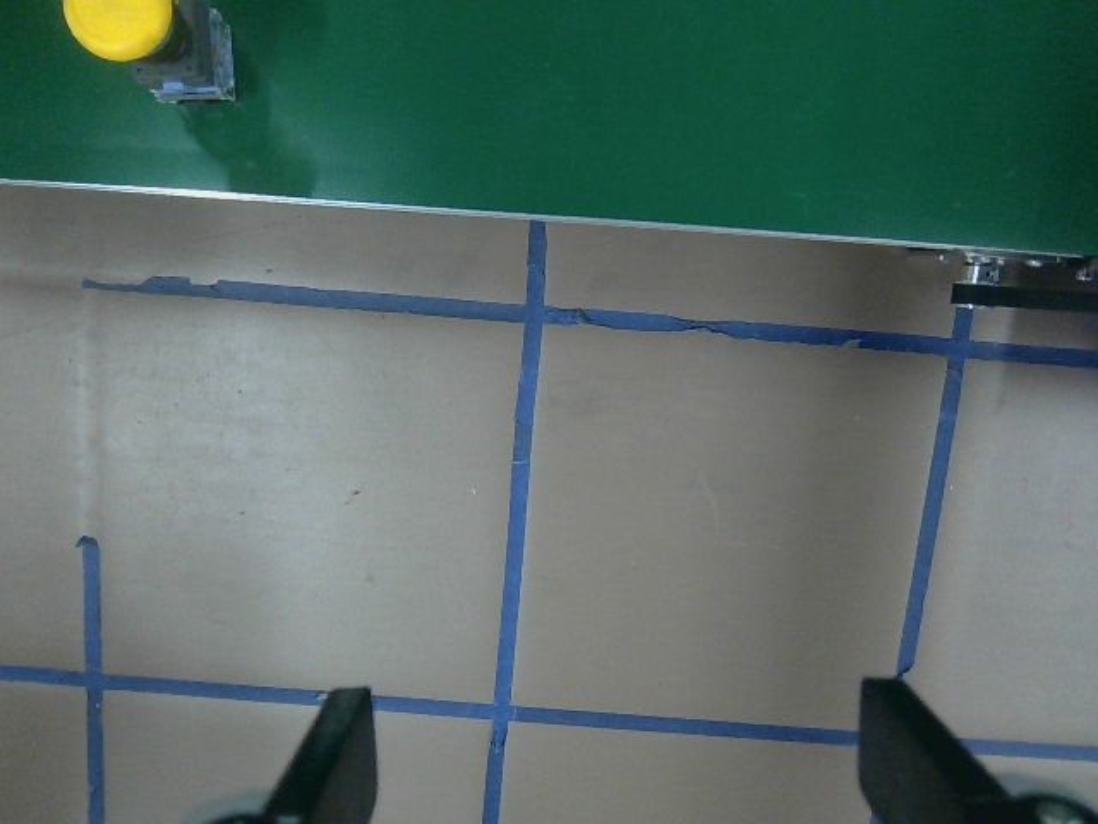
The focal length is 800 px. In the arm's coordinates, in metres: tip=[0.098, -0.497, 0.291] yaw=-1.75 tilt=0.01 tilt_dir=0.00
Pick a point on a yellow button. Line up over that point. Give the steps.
Yellow button: at (115, 30)
Where the gripper would land: (576, 461)
Error right in the picture ≈ -0.171 m
Error up in the picture ≈ 0.188 m
Picture right, in the arm's axes = (cos(yaw), sin(yaw)) = (cos(-1.75), sin(-1.75)) = (-0.178, -0.984)
Picture up, in the arm's axes = (-sin(yaw), cos(yaw)) = (0.984, -0.178)
Move = error right × picture right + error up × picture up = -0.171 × (-0.178, -0.984) + 0.188 × (0.984, -0.178) = (0.215, 0.135) m
Goal = tip + move = (0.098, -0.497) + (0.215, 0.135) = (0.313, -0.362) m
Distance to move = √(0.215² + 0.135²) = 0.254 m
Lined up before moving (within 0.02 m)? 0.254 ≥ 0.02, so no
